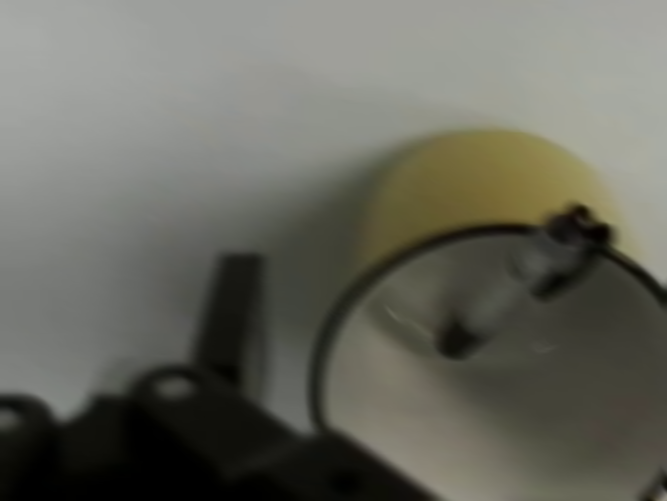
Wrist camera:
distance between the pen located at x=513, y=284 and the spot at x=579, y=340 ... 8.2cm.
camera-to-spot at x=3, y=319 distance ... 35.4cm.
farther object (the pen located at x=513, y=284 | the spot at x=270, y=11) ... The spot at x=270, y=11.
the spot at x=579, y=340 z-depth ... 30.8cm.
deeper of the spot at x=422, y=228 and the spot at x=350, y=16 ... The spot at x=350, y=16.
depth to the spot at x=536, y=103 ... 30.0cm.
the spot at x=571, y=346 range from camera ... 31.2cm.
